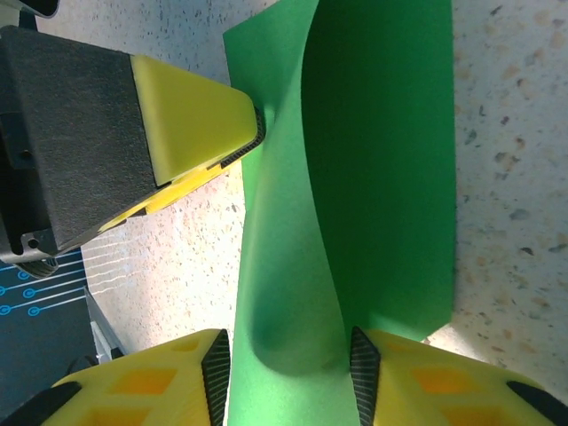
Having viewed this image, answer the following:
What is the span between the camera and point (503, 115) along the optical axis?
2.95 inches

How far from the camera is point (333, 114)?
0.336ft

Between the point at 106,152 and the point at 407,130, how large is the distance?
8.1cm

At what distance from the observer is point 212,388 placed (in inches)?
3.00

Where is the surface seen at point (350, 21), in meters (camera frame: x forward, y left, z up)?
(0.095, -0.018, 0.054)

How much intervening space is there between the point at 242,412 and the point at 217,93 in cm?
10.0

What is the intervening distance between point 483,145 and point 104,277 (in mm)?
518

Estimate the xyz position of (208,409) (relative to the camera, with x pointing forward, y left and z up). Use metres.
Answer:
(0.073, 0.016, -0.041)

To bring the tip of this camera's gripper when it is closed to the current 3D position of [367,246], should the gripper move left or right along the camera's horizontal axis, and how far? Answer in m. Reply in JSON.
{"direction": "right", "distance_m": 0.023}

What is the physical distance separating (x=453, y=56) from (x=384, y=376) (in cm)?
7.2

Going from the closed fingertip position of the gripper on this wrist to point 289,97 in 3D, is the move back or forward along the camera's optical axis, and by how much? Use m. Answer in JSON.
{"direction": "forward", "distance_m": 0.018}

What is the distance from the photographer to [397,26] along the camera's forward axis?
0.287 ft

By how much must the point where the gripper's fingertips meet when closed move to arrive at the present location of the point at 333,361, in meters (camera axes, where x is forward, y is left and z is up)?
(0.003, -0.012, -0.005)

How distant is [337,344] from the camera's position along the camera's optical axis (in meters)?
0.095

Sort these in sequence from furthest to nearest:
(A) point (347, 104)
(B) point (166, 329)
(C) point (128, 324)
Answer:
1. (C) point (128, 324)
2. (B) point (166, 329)
3. (A) point (347, 104)

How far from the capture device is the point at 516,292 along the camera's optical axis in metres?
0.080

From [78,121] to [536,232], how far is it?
0.115 metres

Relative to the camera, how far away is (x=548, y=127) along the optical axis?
0.069 m

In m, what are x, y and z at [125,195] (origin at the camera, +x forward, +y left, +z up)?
(0.096, 0.044, 0.006)

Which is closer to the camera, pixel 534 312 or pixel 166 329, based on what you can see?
pixel 534 312

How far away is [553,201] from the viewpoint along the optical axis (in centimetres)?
7.1

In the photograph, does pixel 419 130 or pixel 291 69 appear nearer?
pixel 419 130

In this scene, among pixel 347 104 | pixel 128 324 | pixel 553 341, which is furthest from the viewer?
pixel 128 324

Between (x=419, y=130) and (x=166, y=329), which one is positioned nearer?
(x=419, y=130)

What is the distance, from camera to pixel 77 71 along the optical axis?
9.0 centimetres

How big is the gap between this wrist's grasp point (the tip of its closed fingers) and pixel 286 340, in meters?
0.005

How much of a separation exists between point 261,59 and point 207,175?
49 mm
